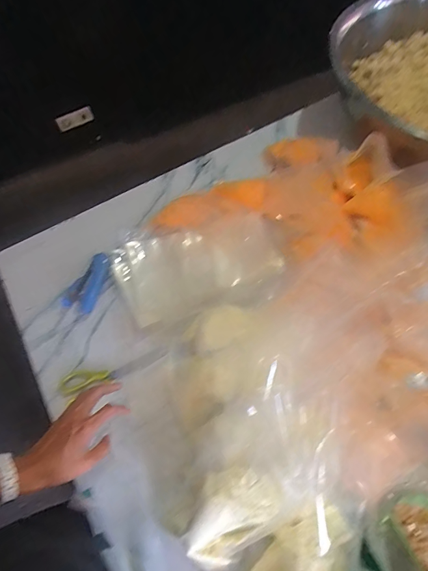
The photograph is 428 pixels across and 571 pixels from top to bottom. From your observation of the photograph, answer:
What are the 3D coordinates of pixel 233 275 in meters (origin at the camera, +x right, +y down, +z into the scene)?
(0.036, -0.019, 0.700)

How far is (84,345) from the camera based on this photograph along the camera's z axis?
667 mm

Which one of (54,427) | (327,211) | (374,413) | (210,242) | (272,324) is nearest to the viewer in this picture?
(54,427)

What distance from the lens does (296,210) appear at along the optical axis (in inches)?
27.54

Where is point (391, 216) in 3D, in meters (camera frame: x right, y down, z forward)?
(0.302, -0.117, 0.633)

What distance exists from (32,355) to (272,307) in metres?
0.43

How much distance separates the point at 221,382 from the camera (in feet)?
1.91

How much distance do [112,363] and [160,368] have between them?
87mm

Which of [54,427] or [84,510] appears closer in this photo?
[54,427]

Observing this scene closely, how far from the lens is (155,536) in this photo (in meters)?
0.53

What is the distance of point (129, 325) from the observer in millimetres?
671

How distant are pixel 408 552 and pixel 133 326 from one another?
20.01 inches

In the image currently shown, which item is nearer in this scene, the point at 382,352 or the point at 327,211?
the point at 382,352

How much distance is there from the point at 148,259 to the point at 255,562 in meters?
0.51

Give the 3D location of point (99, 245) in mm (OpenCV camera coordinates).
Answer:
(-255, -89, 826)

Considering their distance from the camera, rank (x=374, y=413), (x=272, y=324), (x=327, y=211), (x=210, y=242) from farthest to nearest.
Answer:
1. (x=210, y=242)
2. (x=327, y=211)
3. (x=272, y=324)
4. (x=374, y=413)

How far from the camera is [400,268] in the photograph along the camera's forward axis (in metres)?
0.61

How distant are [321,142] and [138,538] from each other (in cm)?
72.7

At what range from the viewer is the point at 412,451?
51.8 centimetres

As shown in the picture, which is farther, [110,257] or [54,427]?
[110,257]

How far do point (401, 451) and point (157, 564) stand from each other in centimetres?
36.9

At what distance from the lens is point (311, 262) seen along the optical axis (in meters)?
0.64

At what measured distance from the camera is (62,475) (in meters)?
0.46
